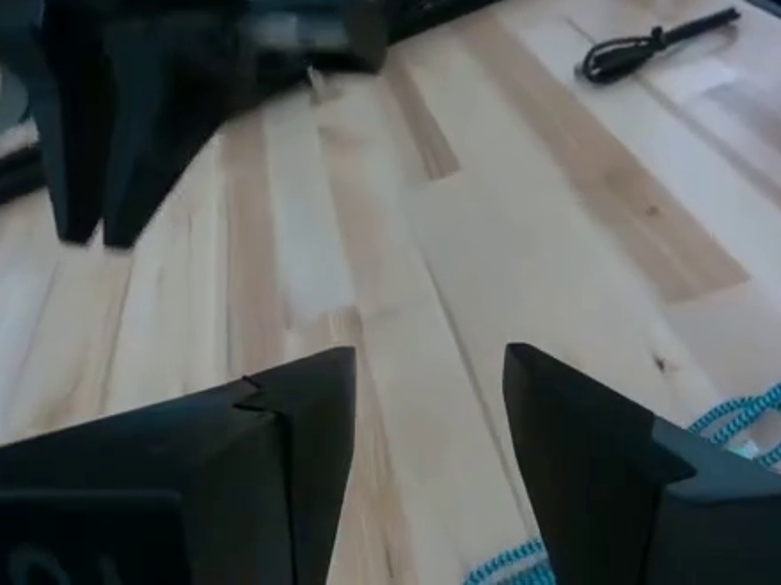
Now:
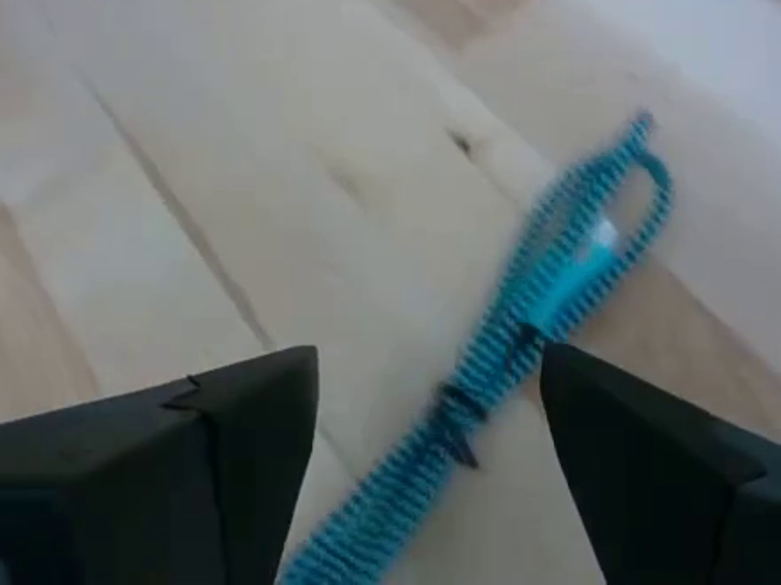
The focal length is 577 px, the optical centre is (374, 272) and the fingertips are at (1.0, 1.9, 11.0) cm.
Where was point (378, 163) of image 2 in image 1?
[599, 360]
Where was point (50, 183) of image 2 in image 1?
[388, 310]
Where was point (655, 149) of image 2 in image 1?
out of view
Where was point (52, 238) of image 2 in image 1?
[382, 344]
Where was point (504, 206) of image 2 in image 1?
[678, 411]
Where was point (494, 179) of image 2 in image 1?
[676, 392]
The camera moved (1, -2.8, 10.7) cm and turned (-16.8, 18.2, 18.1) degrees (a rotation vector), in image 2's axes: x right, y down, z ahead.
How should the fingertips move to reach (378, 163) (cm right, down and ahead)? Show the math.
In image 1: (599, 360)
Lens distortion: small, but the point shifts too little to triangulate reliably
Depth by eye ≈ 16.7 cm
Right of the camera = (x − centre x) × depth / focal length = (378 − 374) × 16.7 / 577 = 0.1 cm
Down from the camera = (y − centre y) × depth / focal length = (163 − 272) × 16.7 / 577 = -3.2 cm
Offset = (right, down, depth) − fingertips = (0.1, -3.2, 16.7) − (1.0, 1.9, 11.0) = (-0.9, -5.1, 5.7) cm
Would the fingertips close on that exact spot? no
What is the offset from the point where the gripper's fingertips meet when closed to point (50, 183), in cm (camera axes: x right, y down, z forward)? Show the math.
In image 1: (388, 310)
Lens distortion: small
Corrected for the turn = (388, 310) rotated by (16.8, -18.2, -18.1) degrees = (184, 162)
Shift in x = 184 − 50 = 134 px
Pixels from centre = 184 − 374 = -190 px
Depth = (focal length × move right − pixels from centre × move ahead) / shift = (577 × 1 − (-190) × 10.7) / 134 = (577 − (-2033)) / 134 = 2610 / 134 = 19.5 cm
Right of the camera ≈ -11.1 cm
Down from the camera ≈ -3.0 cm
Offset = (right, down, depth) − fingertips = (-11.1, -3.0, 19.5) − (1.0, 1.9, 11.0) = (-12.1, -4.9, 8.5) cm
Would the fingertips close on that exact spot? no
